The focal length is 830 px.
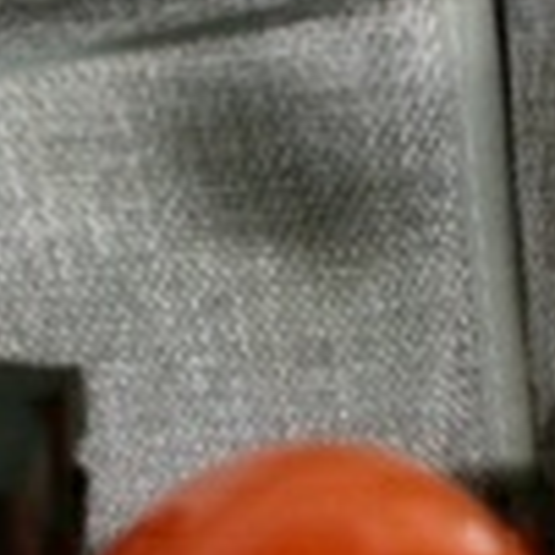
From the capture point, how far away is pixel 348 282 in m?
0.146

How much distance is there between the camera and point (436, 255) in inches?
5.72

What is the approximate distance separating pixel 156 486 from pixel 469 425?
2.39 inches

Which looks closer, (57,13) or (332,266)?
(57,13)

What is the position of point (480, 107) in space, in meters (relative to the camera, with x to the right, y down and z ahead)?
(0.034, -0.028, 0.139)

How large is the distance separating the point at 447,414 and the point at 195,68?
76 mm

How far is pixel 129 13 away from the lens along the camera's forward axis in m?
0.117

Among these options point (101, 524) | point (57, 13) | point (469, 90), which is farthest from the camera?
point (101, 524)

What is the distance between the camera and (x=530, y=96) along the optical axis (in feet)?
0.430

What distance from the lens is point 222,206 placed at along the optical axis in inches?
5.64

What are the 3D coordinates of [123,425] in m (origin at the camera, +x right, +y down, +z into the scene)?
(-0.029, 0.028, 0.155)

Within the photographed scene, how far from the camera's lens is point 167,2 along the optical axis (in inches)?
4.54

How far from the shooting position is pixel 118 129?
0.141 meters

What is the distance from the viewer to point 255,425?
0.507 ft

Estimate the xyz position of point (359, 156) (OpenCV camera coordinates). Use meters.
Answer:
(0.014, -0.020, 0.140)

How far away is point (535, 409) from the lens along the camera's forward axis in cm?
15.5

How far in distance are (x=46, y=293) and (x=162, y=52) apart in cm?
4.6

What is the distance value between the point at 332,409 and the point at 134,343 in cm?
3.8

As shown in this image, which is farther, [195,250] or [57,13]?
[195,250]

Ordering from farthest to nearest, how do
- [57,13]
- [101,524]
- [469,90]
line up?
1. [101,524]
2. [469,90]
3. [57,13]

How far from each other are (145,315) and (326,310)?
33 millimetres

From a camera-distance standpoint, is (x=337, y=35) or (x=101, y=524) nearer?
(x=337, y=35)

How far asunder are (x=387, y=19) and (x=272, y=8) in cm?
1.8
